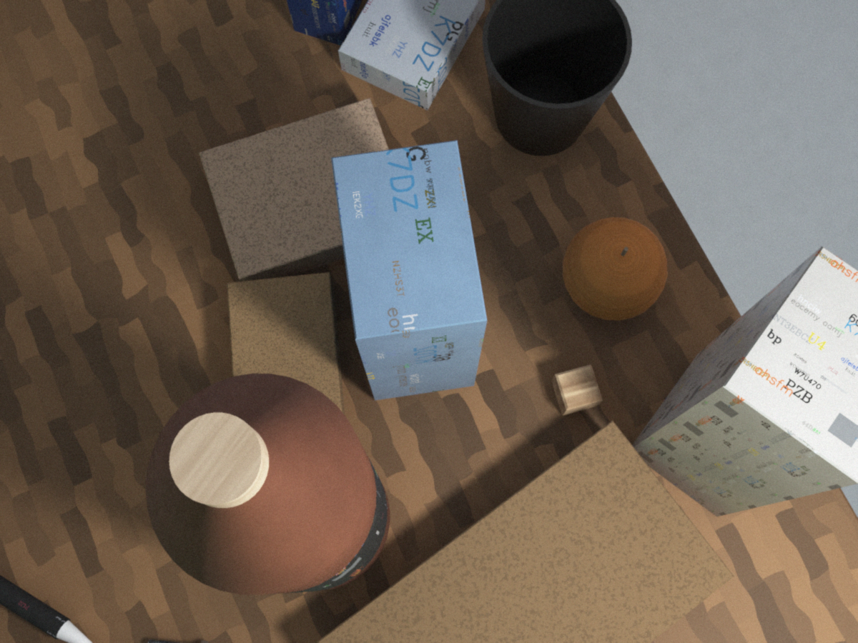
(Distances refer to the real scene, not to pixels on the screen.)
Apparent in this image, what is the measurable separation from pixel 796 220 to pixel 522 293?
83.6cm

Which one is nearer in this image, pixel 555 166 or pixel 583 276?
pixel 583 276

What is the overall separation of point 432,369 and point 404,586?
125 millimetres

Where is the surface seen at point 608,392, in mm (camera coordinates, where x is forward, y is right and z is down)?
(655, 114, 45)

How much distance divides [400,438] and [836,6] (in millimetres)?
1129

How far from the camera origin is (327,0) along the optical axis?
66.2 cm

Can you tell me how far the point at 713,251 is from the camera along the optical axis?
1367 mm

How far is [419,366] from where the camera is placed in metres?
0.57

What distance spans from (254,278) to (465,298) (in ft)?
0.68

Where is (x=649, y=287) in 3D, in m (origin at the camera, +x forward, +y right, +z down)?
(0.620, 0.133, -0.020)

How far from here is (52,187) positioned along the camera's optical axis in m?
0.69

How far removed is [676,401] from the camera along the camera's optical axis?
57.5 cm

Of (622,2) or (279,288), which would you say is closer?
(279,288)

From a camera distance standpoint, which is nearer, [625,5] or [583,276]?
[583,276]

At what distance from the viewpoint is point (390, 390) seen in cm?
62.9

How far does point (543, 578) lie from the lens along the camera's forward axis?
1.935 feet

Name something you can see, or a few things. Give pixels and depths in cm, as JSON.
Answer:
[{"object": "cup", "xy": [553, 67], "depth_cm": 69.7}]

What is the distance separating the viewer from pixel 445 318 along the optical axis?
492 mm
